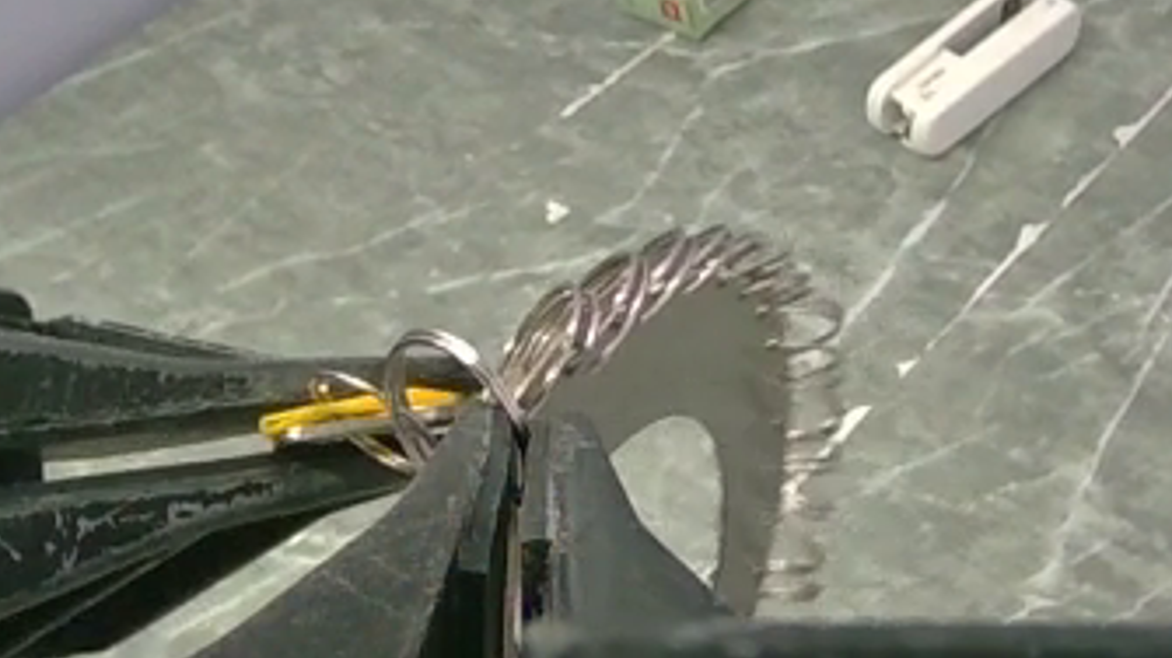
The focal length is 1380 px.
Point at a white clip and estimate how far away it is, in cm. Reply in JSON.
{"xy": [1005, 36], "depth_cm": 60.8}
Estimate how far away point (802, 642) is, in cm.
3.4
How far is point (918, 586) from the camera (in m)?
0.471
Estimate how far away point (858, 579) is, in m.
0.478
